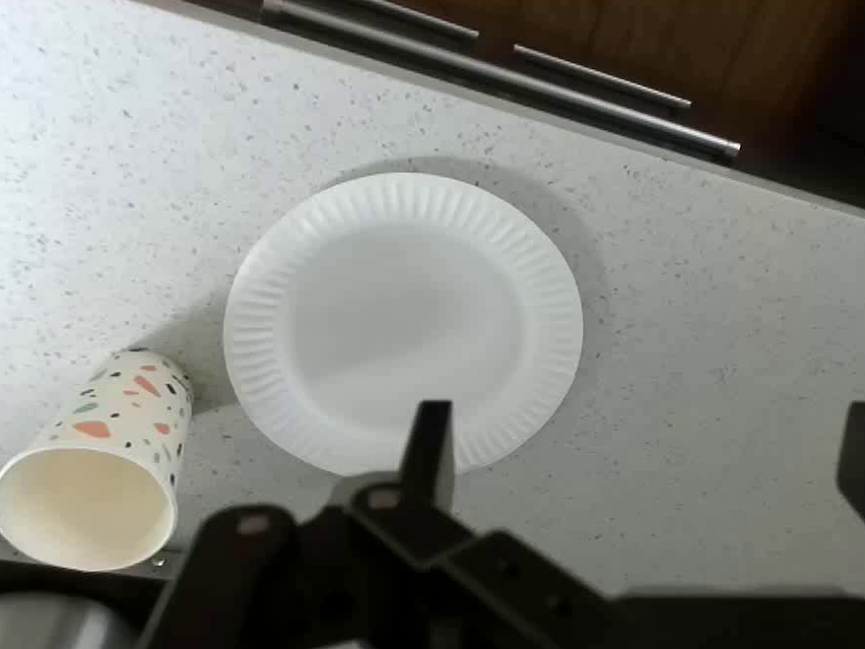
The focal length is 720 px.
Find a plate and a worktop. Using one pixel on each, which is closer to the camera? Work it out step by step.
Plate: pixel (404, 316), depth ≈ 46.1 cm
Worktop: pixel (709, 346), depth ≈ 51.1 cm
Comparison: 46.1 < 51.1
Closer: plate
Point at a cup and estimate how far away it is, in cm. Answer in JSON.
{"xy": [124, 419], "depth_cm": 38.5}
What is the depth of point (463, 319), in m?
0.468
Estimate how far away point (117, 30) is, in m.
0.358
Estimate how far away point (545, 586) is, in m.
0.089
